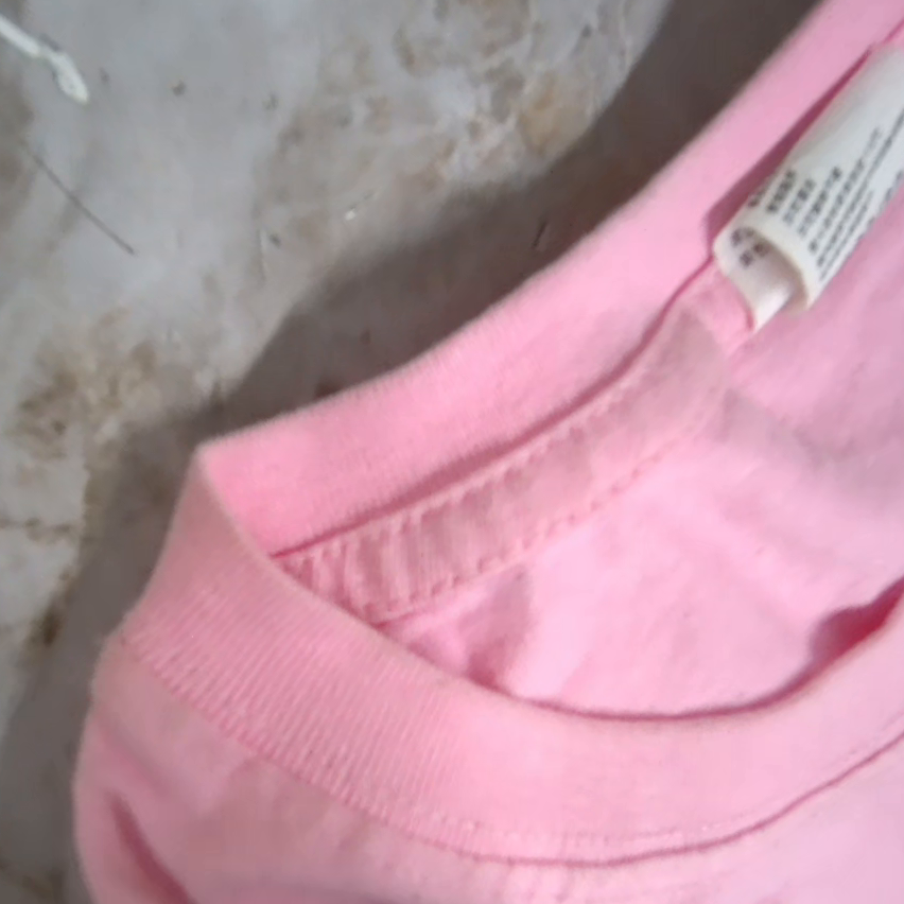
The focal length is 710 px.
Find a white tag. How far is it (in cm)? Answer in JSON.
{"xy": [785, 245], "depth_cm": 9.4}
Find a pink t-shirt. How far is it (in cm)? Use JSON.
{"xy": [820, 661], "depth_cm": 11.2}
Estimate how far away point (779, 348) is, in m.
0.101
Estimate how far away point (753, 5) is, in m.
0.096
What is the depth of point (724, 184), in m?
0.095
